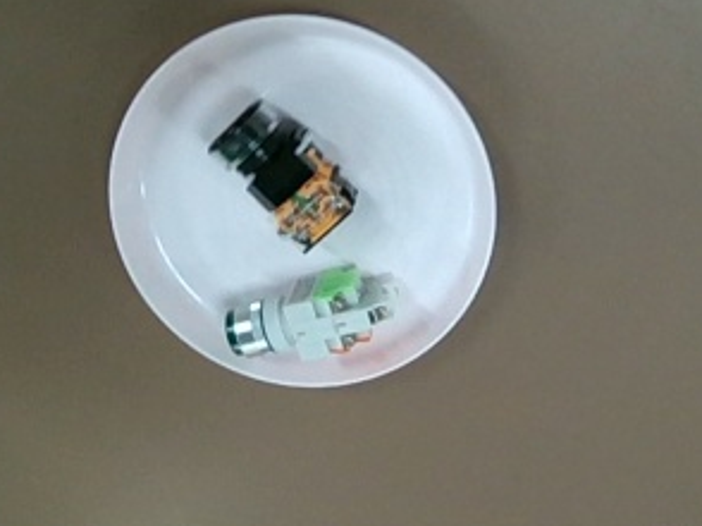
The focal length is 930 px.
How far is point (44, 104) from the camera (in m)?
0.441
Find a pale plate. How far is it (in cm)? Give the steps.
Position in the image: (201, 252)
Endpoints: (165, 63), (438, 337)
Size in pixels = √((438 − 165)² + (337 − 63)²) = 387 px
Actual size ≈ 18.1 cm
Distance = focal length × actual size / size in pixels = 930 × 18.1 / 387 = 43.5 cm
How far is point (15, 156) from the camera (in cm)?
45.0
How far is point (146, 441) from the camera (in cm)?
50.0
